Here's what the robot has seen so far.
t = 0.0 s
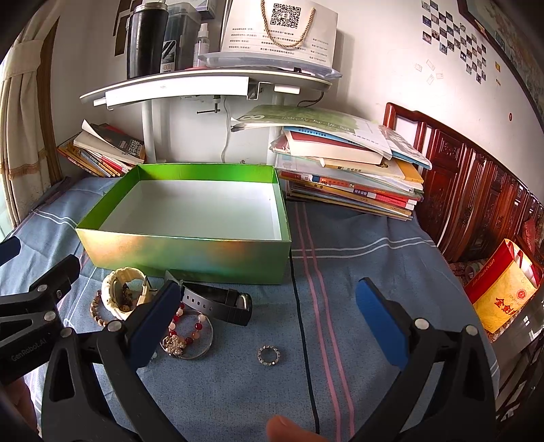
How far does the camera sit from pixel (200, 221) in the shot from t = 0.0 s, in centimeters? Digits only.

33.6

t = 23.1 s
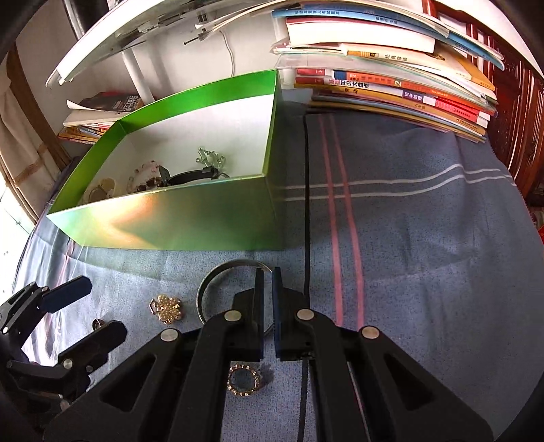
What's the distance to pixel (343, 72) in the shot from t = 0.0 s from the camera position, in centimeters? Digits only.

44.1

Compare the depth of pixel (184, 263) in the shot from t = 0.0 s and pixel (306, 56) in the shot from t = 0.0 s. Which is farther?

pixel (306, 56) in the shot from t = 0.0 s

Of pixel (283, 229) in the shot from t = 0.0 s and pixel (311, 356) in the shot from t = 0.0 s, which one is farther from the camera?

pixel (283, 229) in the shot from t = 0.0 s

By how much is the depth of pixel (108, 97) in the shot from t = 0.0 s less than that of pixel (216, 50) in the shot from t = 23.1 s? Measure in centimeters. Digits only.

12.9

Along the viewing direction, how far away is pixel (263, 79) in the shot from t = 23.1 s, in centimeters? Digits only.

21.8

